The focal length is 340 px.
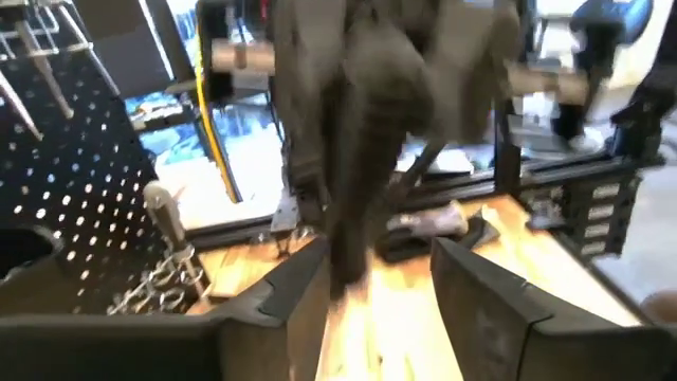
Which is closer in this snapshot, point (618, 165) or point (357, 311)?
point (357, 311)

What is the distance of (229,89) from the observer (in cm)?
18.2

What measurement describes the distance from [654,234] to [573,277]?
1.469 metres

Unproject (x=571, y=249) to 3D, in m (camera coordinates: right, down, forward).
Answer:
(0.325, 0.078, 0.479)

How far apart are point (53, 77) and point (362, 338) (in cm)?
42.9

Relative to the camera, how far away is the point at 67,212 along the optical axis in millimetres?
344

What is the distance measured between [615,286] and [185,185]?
1.065 m

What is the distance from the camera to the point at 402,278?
494mm

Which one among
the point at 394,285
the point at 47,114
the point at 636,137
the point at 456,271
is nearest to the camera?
the point at 456,271

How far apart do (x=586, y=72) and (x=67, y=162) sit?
43.6cm

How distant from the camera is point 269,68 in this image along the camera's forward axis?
0.544 feet

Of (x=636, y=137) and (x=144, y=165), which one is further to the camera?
(x=636, y=137)

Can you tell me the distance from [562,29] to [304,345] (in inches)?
6.75

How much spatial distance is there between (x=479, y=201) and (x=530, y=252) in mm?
154

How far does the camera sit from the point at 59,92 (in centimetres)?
33.9

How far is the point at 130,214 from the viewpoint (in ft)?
1.355

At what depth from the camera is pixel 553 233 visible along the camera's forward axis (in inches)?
20.27

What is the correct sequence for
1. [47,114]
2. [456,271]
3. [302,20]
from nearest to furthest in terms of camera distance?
[456,271] → [302,20] → [47,114]

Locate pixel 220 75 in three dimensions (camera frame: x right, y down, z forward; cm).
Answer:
(-6.2, -6.1, 17.5)

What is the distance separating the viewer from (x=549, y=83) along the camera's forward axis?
0.495 feet

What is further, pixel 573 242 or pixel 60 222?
pixel 573 242

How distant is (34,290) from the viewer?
0.216 meters

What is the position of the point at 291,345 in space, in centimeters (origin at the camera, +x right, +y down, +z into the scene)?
(-0.9, 2.8, 6.4)
